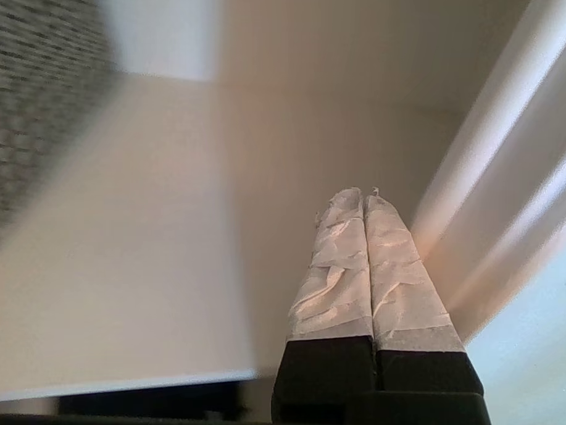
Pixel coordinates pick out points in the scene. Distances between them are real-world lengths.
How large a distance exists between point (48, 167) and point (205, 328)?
25.6cm

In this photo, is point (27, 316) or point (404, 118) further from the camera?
point (404, 118)

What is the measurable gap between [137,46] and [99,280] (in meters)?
0.39

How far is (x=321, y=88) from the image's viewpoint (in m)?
0.71

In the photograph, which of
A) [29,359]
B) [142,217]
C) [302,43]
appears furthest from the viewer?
[302,43]

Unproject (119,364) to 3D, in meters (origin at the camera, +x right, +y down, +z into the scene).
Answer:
(-0.134, 0.126, 0.342)

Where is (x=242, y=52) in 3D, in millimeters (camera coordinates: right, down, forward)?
(-64, -256, 658)

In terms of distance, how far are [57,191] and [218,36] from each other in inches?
13.11

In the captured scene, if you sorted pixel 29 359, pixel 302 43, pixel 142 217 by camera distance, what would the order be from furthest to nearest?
pixel 302 43, pixel 142 217, pixel 29 359

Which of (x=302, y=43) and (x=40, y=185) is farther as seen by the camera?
(x=302, y=43)

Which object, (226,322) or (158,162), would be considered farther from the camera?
(158,162)

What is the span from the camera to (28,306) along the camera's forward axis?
0.37 metres

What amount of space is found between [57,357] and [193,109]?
0.41m

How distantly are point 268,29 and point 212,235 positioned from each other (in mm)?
359

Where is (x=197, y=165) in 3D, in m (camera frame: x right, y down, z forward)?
(-0.112, -0.062, 0.547)

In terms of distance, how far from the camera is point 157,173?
522 millimetres

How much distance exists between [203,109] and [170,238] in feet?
0.89

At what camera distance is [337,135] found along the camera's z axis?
0.65 meters

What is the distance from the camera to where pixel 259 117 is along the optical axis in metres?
0.65

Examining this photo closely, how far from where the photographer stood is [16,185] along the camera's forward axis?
413 mm

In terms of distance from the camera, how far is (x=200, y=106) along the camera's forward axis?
65.0cm

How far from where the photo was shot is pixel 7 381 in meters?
0.32

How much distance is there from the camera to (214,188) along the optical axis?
0.52 m
